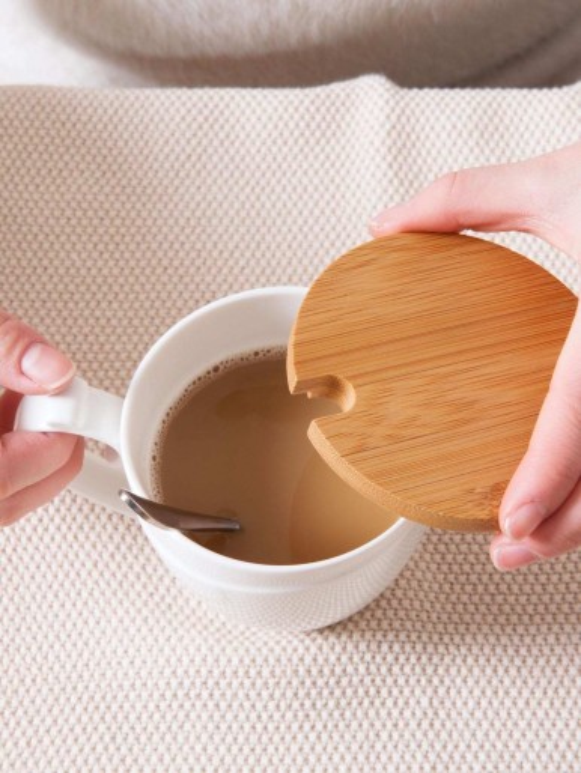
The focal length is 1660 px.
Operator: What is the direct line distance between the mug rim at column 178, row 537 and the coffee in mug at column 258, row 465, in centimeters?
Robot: 6.7 cm
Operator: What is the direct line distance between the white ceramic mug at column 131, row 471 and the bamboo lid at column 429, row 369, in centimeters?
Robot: 9.5 cm
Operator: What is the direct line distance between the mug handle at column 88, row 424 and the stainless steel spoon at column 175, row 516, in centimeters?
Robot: 3.9 cm
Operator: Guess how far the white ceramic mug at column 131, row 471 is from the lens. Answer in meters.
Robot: 0.501 m
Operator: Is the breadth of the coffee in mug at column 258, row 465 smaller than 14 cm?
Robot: Yes
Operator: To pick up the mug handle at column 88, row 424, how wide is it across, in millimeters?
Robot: 33 mm
